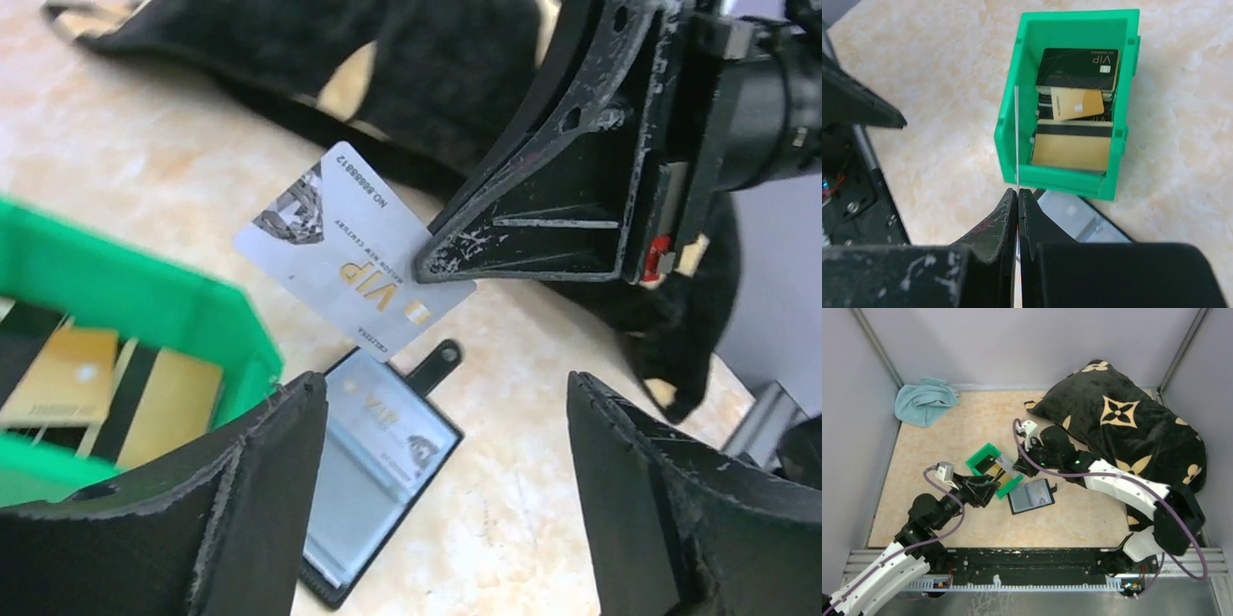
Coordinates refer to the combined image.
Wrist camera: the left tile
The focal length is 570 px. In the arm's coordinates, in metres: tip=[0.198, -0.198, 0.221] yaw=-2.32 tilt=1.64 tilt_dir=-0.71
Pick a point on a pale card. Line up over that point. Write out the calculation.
Pale card: at (352, 267)
Going straight down, the gripper lands at: (244, 611)
Offset right in the picture ≈ -0.022 m (as if seen from straight overhead; perspective puts the point's pixel right of the landing spot)
Offset up in the picture ≈ 0.069 m
Picture right, in the arm's axes = (cos(yaw), sin(yaw)) = (cos(-2.32), sin(-2.32)) = (-0.681, -0.732)
Picture up, in the arm's axes = (-sin(yaw), cos(yaw)) = (0.732, -0.681)
Move = offset right × picture right + offset up × picture up = -0.022 × (-0.681, -0.732) + 0.069 × (0.732, -0.681) = (0.065, -0.031) m
New position = tip + move = (0.198, -0.198) + (0.065, -0.031) = (0.263, -0.229) m
Distance to move = √(0.065² + (-0.031)²) = 0.072 m
Lined up before the move (within 0.02 m)? 0.072 ≥ 0.02, so no
